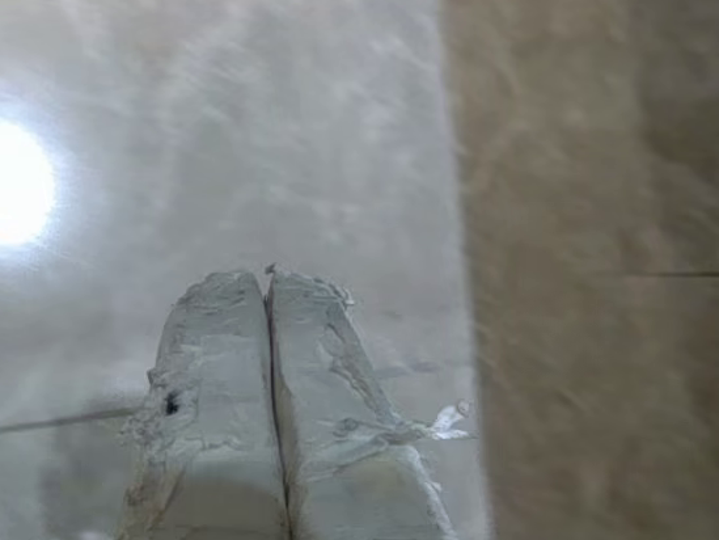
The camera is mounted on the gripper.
The spot at pixel (440, 157) lies at roughly 0.725 m from the camera.
Measured from the camera, the spot at pixel (118, 341) is 0.627 m away.
Looking through the camera, the spot at pixel (307, 243) is about 0.683 m away.
